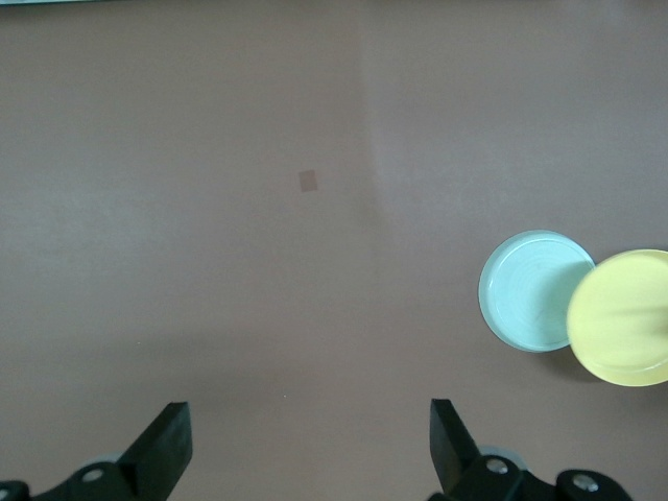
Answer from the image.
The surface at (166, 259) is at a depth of 59 centimetres.
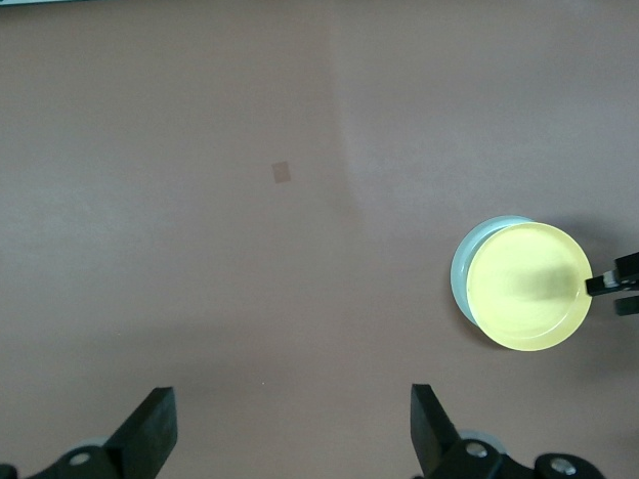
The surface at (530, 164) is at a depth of 60 centimetres.
